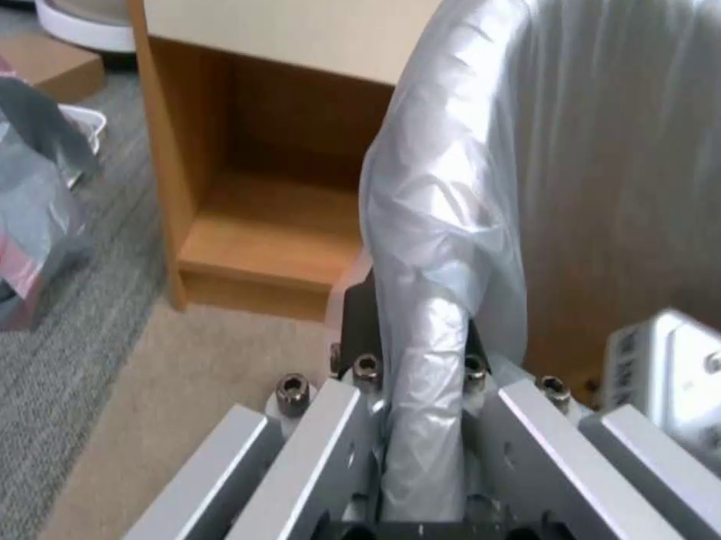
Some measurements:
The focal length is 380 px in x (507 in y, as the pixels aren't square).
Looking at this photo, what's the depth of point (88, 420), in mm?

407 mm

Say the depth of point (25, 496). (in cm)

35.4 cm

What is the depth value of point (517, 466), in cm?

8.1 cm

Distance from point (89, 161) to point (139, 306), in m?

0.253 m

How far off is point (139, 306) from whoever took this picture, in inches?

20.2 in

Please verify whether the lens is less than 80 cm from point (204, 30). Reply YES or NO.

YES

